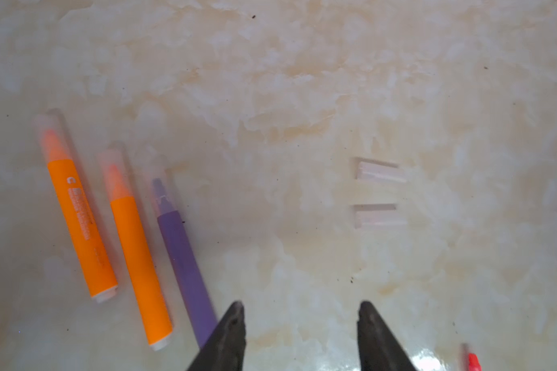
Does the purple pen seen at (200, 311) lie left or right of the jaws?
Left
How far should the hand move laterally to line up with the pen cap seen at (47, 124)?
Left by 195 mm
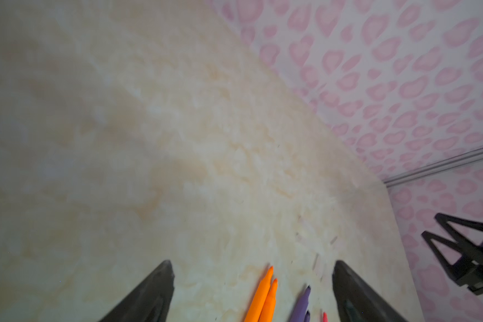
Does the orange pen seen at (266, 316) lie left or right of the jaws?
Right
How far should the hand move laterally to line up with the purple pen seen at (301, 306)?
Right by 75 mm
